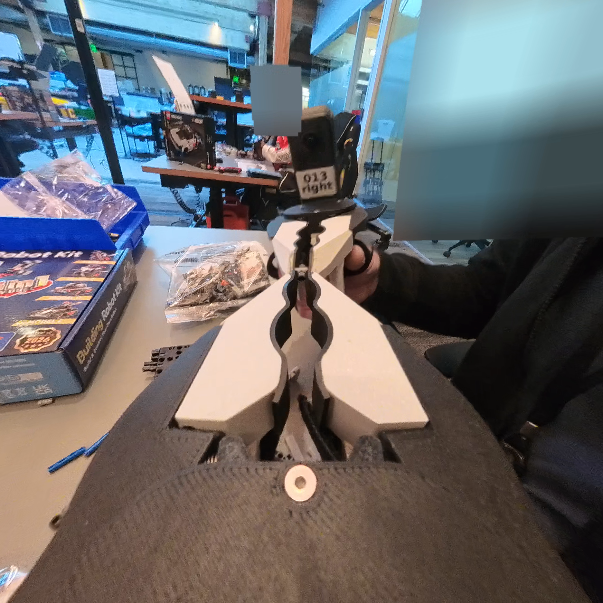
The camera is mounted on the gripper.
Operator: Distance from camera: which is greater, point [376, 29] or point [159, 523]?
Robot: point [376, 29]
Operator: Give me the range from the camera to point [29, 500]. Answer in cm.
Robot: 19.1
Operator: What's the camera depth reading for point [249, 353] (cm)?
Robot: 8.3
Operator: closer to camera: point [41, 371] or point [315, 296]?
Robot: point [315, 296]
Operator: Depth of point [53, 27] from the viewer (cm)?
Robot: 443.0
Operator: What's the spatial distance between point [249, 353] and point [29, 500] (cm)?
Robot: 25.0
